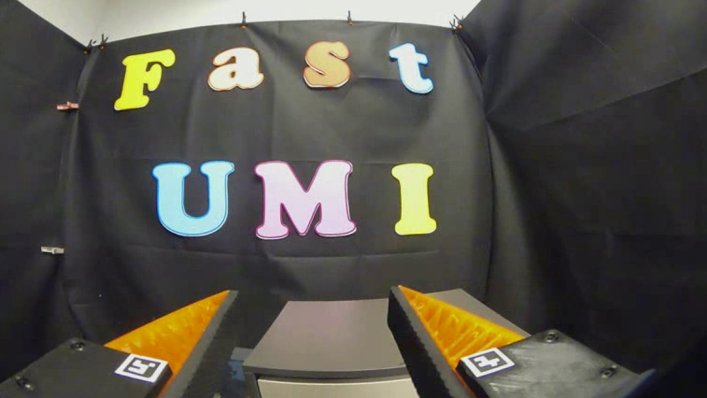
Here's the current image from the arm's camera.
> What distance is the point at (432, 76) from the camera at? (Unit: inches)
Roughly 49.1 inches.
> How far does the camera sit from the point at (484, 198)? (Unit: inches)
Roughly 46.3 inches.
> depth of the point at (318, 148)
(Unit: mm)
Roughly 1137 millimetres.
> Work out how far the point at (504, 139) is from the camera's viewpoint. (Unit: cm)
Roughly 110.2 centimetres.
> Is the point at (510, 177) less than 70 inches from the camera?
Yes.
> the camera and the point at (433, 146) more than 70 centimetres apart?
Yes.
